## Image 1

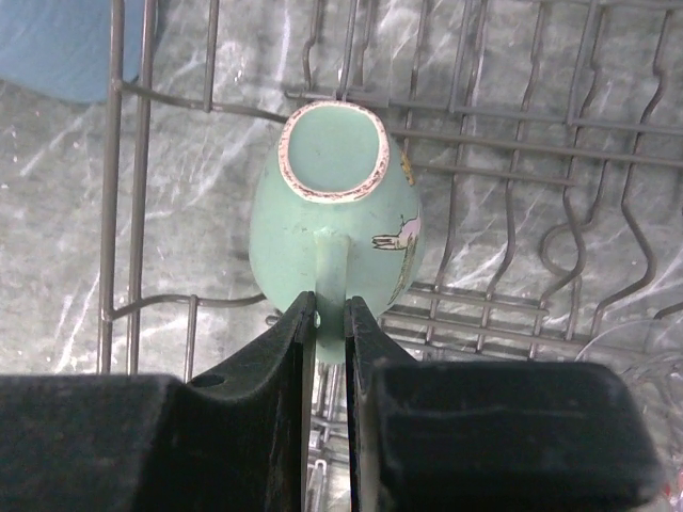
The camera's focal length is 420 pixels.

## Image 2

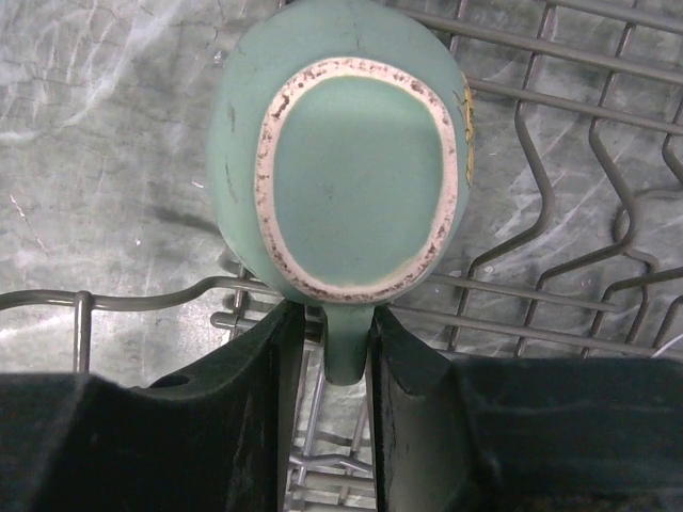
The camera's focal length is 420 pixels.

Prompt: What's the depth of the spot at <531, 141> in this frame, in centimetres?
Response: 15

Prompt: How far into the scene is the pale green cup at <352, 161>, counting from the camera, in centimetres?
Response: 9

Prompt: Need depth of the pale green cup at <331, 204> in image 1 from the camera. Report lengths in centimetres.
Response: 14

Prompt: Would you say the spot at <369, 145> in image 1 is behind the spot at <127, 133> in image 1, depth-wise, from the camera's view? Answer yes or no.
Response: no

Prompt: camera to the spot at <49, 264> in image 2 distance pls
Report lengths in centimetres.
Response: 16

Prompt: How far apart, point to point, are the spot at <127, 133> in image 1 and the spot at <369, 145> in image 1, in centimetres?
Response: 19

